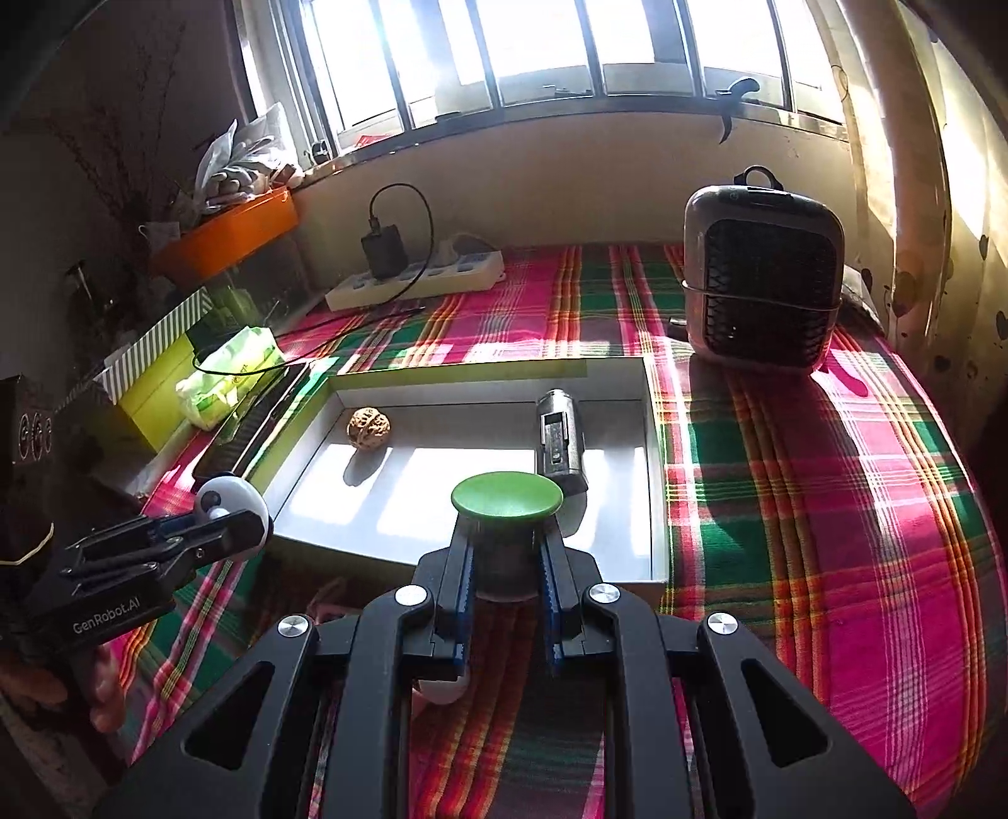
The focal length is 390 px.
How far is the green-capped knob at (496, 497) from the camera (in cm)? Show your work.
Actual span: about 3.3 cm
Endpoints: (452, 499), (562, 495)
Apparent span = sqrt((562 - 452)^2 + (499 - 495)^2) = 110 px
Distance = focal length * actual span / apparent span = 390 * 3.3 / 110 = 11.7 cm
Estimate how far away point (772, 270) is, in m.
0.188
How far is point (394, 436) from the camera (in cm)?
27.4
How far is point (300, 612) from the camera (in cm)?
18.1
